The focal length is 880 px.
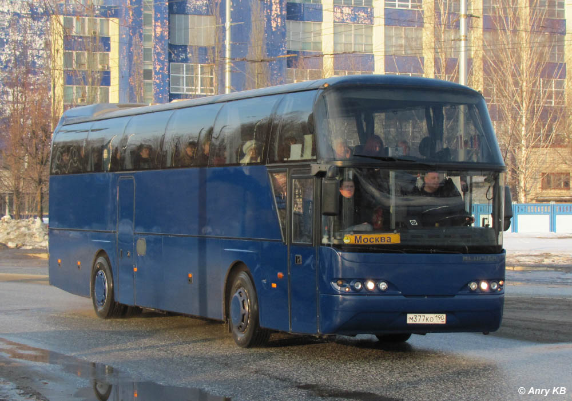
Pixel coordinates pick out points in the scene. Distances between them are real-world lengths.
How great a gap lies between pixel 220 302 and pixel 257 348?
975mm

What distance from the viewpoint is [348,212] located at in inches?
374

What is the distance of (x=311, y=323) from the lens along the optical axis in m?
9.80

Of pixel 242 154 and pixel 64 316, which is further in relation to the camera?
pixel 64 316

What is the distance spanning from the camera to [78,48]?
1679 inches

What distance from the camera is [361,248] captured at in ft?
31.0

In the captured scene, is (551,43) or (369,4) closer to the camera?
(551,43)

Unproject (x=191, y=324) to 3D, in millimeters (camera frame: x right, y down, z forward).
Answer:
(-1477, 1932, 13727)

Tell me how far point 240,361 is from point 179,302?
3016mm

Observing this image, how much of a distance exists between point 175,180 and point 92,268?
3.36 metres

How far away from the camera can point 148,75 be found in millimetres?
67062

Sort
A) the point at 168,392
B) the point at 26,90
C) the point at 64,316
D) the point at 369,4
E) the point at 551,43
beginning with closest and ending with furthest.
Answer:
the point at 168,392 < the point at 64,316 < the point at 26,90 < the point at 551,43 < the point at 369,4

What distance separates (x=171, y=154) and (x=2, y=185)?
114ft

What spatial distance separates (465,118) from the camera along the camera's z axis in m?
10.2

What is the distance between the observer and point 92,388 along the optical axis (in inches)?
335

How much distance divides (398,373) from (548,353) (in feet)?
6.97

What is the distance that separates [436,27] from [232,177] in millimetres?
43547

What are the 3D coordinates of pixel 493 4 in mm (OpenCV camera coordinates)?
(14712, -13862, 62250)

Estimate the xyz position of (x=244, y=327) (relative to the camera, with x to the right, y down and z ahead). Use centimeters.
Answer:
(-52, 159, 1105)

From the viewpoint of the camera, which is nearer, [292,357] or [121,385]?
[121,385]

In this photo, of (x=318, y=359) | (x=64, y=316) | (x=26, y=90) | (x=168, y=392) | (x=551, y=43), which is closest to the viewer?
(x=168, y=392)

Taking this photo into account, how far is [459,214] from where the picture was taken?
31.9ft

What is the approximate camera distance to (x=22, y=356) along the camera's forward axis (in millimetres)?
10305
